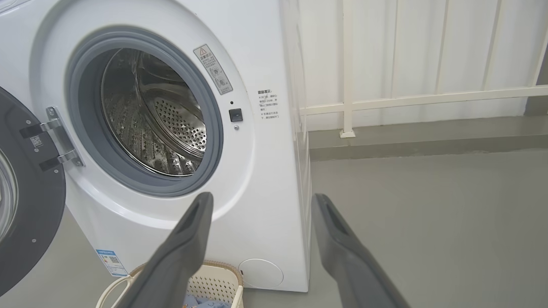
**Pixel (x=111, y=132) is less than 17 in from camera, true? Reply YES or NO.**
NO

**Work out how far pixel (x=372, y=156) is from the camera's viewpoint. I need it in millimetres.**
It's roughly 1231 mm from the lens.

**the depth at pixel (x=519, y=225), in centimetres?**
Its depth is about 72.2 cm.

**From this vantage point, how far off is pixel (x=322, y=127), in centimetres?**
The camera is 142.1 cm from pixel (x=322, y=127).

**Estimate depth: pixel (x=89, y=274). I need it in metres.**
It's 0.739 m away.

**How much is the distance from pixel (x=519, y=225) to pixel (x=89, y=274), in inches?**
Approximately 51.8 in.

